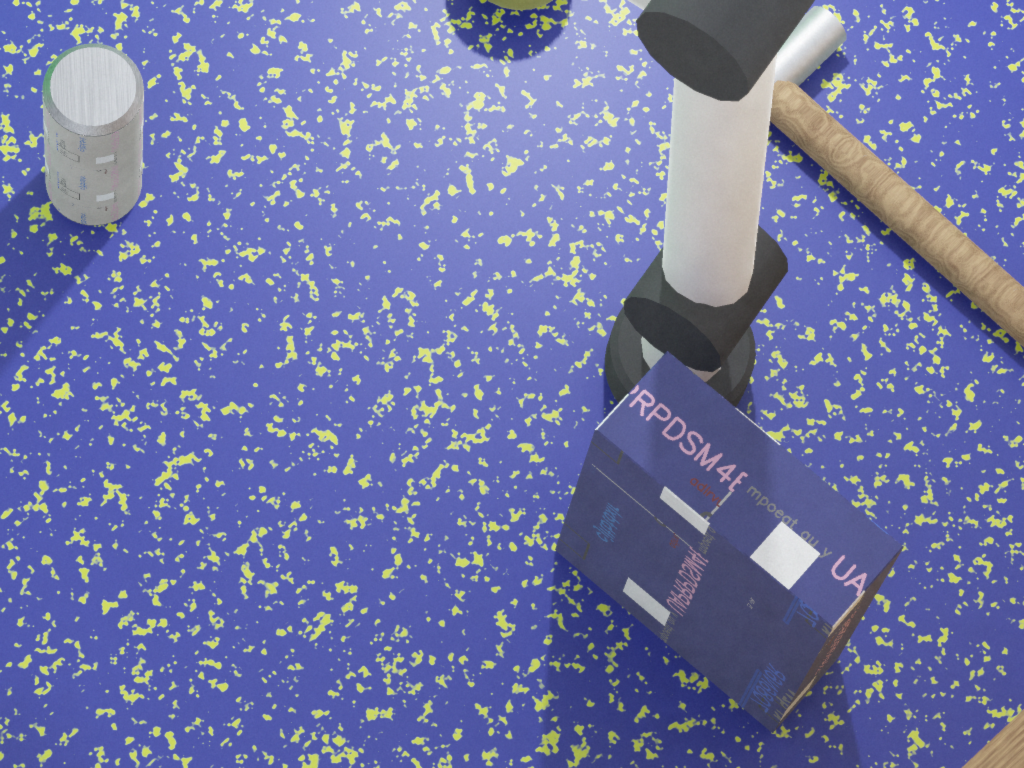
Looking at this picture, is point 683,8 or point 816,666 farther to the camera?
point 816,666

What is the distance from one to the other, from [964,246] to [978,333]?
50mm

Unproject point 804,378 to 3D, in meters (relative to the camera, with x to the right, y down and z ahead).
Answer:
(0.162, -0.003, 2.329)

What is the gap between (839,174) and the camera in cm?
235.4

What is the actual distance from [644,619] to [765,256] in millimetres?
216

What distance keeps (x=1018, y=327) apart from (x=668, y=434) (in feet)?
1.026

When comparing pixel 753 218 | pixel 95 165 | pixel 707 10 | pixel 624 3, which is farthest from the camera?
pixel 624 3

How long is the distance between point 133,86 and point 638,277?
0.316m

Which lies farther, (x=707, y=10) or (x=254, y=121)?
(x=254, y=121)

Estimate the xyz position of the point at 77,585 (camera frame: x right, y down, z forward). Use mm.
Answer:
(-233, 108, 2251)

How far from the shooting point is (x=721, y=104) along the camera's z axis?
1.966 meters

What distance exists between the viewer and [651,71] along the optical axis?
2384 millimetres

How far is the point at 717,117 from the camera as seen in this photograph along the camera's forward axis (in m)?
1.979

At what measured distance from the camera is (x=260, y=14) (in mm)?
2374

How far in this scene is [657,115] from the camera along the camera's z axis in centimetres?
237.5

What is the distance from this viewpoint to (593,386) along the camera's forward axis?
2316 millimetres

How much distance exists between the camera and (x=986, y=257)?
92.07 inches
